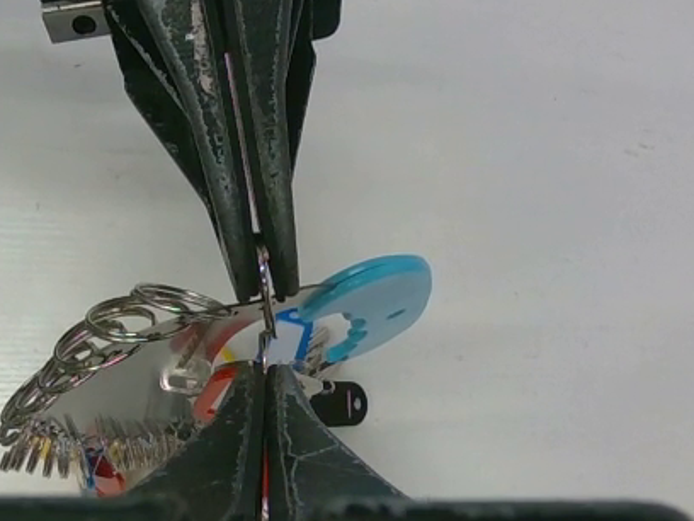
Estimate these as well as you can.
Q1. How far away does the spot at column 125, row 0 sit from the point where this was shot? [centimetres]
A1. 14.8 centimetres from the camera.

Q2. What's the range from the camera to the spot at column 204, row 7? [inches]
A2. Looks like 4.8 inches.

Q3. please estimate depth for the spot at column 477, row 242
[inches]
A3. Its depth is about 16.0 inches.

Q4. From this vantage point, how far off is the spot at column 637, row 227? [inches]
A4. It's 17.8 inches away.

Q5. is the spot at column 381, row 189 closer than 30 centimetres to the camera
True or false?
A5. false

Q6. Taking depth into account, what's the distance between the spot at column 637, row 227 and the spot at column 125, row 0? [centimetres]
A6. My estimate is 38.8 centimetres.

